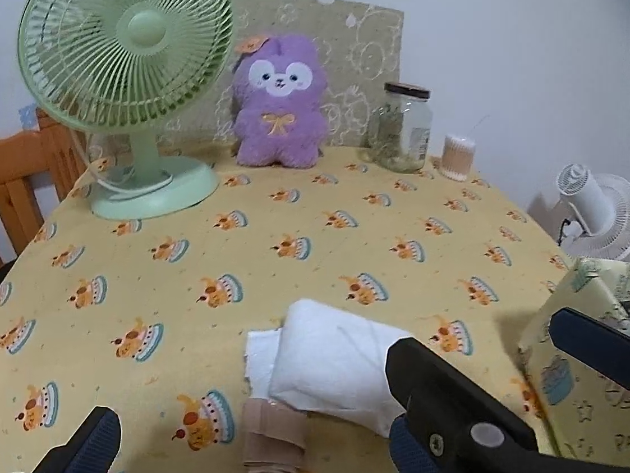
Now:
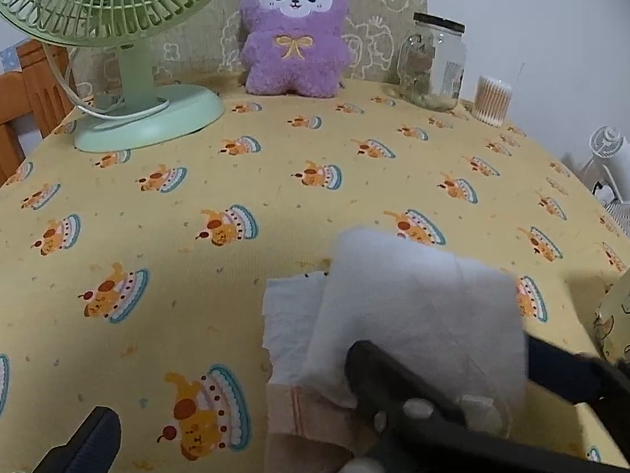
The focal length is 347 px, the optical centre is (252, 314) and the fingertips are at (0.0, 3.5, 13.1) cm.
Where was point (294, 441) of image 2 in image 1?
[261, 437]
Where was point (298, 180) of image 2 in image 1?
[275, 252]
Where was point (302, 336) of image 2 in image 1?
[270, 369]
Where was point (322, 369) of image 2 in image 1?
[278, 389]
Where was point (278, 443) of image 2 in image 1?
[251, 437]
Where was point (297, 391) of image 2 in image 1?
[264, 404]
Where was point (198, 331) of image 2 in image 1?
[200, 367]
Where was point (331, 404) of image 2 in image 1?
[288, 411]
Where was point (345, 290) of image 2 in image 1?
[295, 340]
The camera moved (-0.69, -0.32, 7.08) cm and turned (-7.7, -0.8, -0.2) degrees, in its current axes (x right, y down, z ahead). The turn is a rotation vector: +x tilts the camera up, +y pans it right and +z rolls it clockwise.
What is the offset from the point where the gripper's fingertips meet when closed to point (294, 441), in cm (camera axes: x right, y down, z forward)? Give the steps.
Match in image 1: (261, 437)
Lens distortion: small
With the camera's turn undone = (261, 437) rotated by (7.7, 0.8, 0.2) degrees = (265, 387)
Parallax in y = 387 - 441 = -54 px
Pixels from centre = 387 - 314 = 73 px
Depth = (focal length * move down - pixels from centre * move ahead) / parallax = (347 * (-0.32) - 73 * 7.08) / (-54) = (-111.04 - 516.84) / (-54) = -627.88 / (-54) = 11.6 cm
Right of the camera: about 1.5 cm
Down from the camera: about 4.5 cm
From the fingertips = (right, down, depth) - fingertips = (1.5, 4.5, 11.6) - (0.0, 3.5, 13.1) = (1.5, 1.0, -1.5) cm
Between the fingers? yes
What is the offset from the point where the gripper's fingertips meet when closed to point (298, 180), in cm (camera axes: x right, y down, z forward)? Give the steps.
Match in image 1: (275, 252)
Lens distortion: too large to triangulate
Depth by eye: about 23.1 cm
Right of the camera: about 3.2 cm
Down from the camera: about -9.5 cm
From the fingertips = (right, down, depth) - fingertips = (3.2, -9.5, 23.1) - (0.0, 3.5, 13.1) = (3.2, -13.0, 10.0) cm
Between the fingers? no
